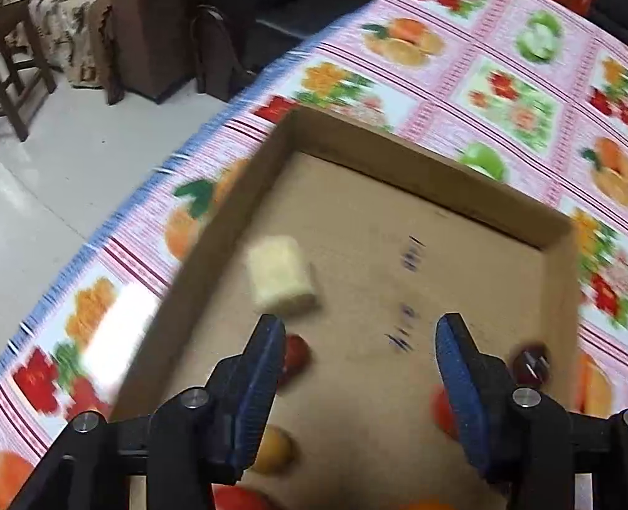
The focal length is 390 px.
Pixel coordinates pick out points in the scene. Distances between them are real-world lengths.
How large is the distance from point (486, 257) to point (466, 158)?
0.277ft

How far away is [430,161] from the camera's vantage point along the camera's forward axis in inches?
8.65

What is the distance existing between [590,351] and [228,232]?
24.7 cm

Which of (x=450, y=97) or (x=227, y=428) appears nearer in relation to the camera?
(x=227, y=428)

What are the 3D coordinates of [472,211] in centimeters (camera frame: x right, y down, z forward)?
(10.3, -2.8, 23.6)

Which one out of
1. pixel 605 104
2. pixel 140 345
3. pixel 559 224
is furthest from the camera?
pixel 605 104

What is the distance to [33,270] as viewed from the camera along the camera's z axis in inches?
39.25

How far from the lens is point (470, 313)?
0.699 feet

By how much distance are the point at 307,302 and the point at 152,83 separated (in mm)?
1334

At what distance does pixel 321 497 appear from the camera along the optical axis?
162 mm

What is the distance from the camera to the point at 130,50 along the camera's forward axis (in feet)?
3.635

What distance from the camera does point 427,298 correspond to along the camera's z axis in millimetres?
215

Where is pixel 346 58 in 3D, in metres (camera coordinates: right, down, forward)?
(0.025, -0.171, 0.306)

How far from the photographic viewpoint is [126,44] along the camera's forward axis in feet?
3.594

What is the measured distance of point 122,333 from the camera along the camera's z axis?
0.621 feet

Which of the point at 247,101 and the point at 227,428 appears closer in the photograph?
the point at 227,428

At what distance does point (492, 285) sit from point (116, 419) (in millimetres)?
221
